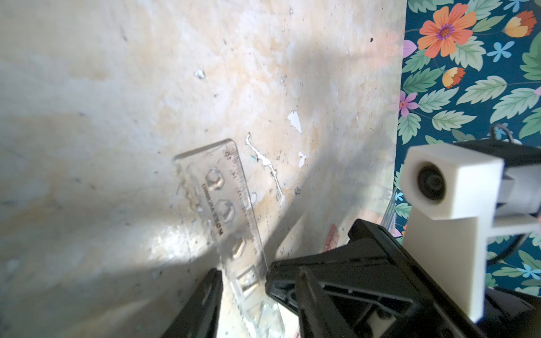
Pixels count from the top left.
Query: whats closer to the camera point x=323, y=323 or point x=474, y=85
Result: Comparing how far point x=323, y=323 and point x=474, y=85 are from the camera, the nearer is point x=323, y=323.
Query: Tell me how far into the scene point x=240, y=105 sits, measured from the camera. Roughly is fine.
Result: From the viewpoint of this photo, point x=240, y=105 is 0.09 m away.
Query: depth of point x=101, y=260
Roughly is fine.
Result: The depth of point x=101, y=260 is 0.06 m.
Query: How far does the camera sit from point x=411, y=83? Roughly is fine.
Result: Point x=411, y=83 sits 0.48 m from the camera.
